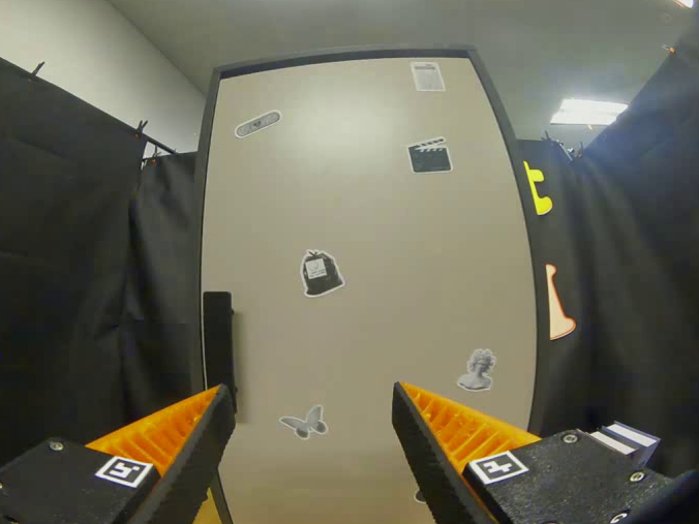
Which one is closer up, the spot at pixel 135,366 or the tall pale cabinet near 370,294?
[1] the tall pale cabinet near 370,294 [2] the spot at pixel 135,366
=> 1
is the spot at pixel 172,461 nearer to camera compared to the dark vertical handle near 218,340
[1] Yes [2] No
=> 1
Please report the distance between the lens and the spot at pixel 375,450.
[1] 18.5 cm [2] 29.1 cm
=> 2
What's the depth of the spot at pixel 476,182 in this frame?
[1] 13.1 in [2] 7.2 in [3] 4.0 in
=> 1
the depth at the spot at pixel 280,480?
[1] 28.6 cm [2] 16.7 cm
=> 1
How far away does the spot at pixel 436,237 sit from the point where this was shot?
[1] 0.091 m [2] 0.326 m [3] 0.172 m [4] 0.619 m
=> 2
